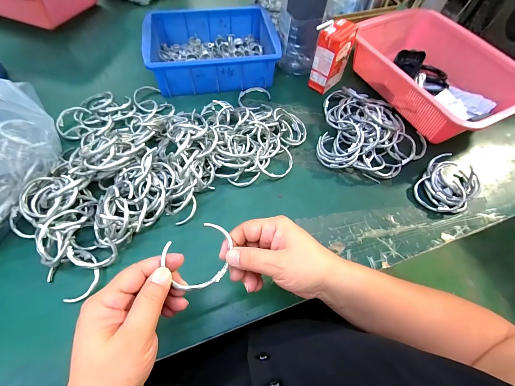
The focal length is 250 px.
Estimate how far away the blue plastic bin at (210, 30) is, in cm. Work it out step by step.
Edge pixels: (142, 55), (281, 47)
True span ≈ 28.2 cm
Apparent span = √((281 - 142)² + (55 - 47)²) = 139 px
Distance = focal length × true span / apparent span = 250 × 28.2 / 139 = 50.7 cm
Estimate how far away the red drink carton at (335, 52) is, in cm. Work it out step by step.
Edge pixels: (340, 18), (321, 94)
True span ≈ 14.9 cm
Apparent span = √((340 - 321)² + (94 - 18)²) = 78 px
Distance = focal length × true span / apparent span = 250 × 14.9 / 78 = 47.8 cm
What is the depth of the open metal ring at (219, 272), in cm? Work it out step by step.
Edge pixels: (161, 267), (228, 232)
True span ≈ 7.1 cm
Apparent span = √((228 - 161)² + (267 - 232)²) = 76 px
Distance = focal length × true span / apparent span = 250 × 7.1 / 76 = 23.4 cm
